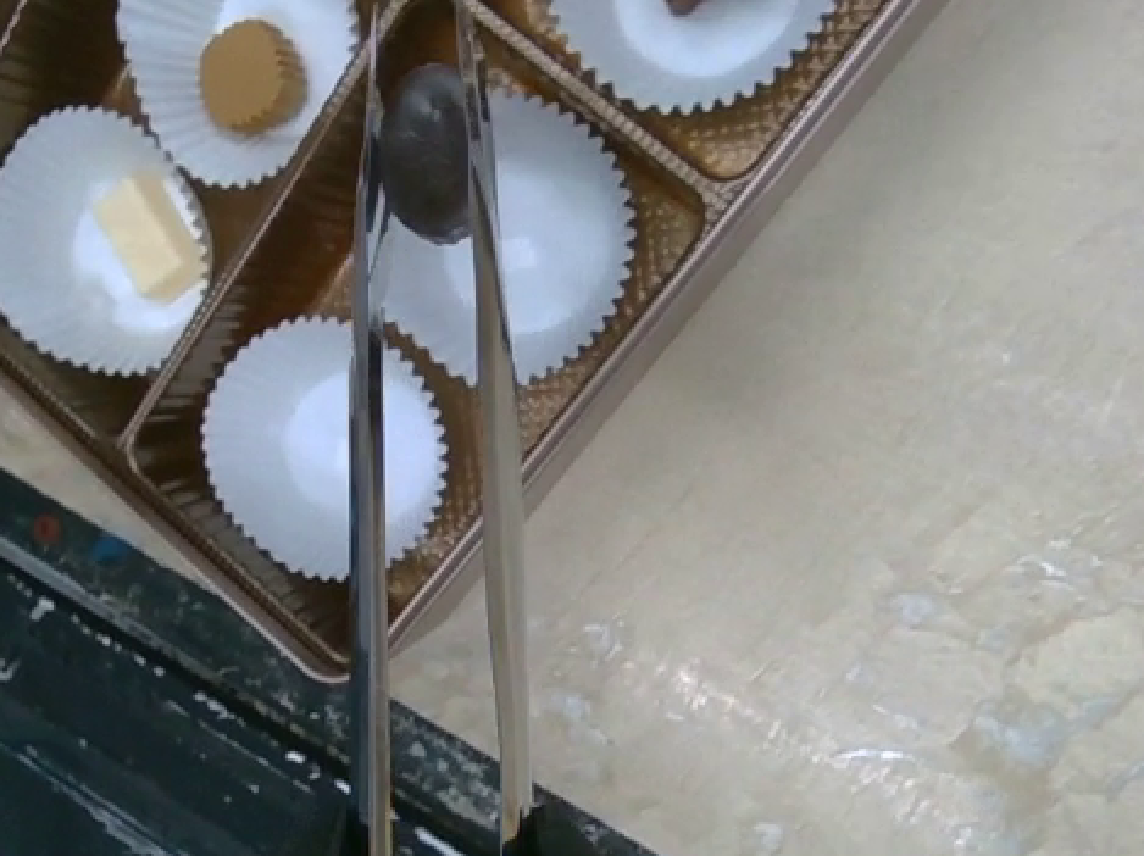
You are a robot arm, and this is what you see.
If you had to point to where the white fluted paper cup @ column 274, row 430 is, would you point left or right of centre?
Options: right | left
left
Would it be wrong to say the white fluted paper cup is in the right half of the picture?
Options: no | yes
yes
